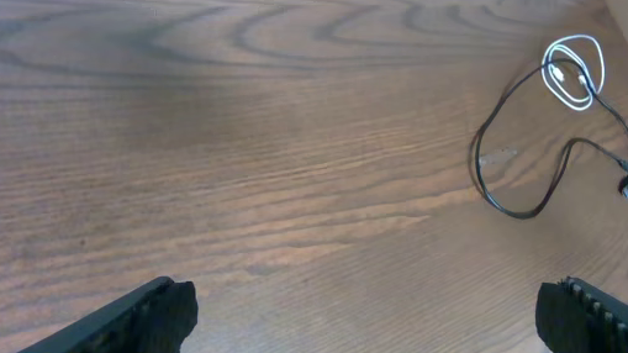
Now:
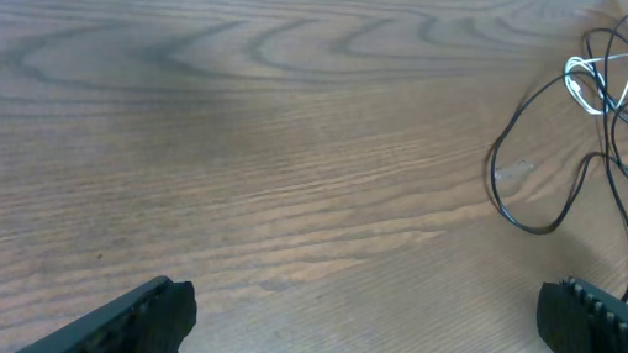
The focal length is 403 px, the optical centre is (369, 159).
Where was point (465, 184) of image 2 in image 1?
[450, 170]
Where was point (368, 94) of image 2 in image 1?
[353, 81]
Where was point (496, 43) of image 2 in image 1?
[481, 31]
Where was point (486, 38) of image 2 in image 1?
[471, 26]
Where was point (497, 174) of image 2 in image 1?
[482, 160]
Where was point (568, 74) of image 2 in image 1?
[551, 62]
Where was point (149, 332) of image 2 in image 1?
on the gripper
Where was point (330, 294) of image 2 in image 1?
[315, 278]
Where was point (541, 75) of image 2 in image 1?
[525, 63]
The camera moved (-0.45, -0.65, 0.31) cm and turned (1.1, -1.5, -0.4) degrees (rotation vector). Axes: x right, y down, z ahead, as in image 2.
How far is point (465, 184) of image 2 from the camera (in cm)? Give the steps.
In image 1: (450, 170)
Lens distortion: small
Corrected for the turn = (450, 170) rotated by (-1.1, 1.5, 0.4) degrees = (461, 178)
Disparity in y = 178 - 184 = -6 px, too small to triangulate
Depth by eye ≈ 48.9 cm
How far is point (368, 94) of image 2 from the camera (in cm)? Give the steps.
In image 1: (353, 81)
Lens distortion: small
Corrected for the turn = (353, 81) rotated by (-1.1, 1.5, 0.4) degrees = (364, 89)
Disparity in y = 89 - 94 = -5 px, too small to triangulate
Depth by eye ≈ 47.7 cm
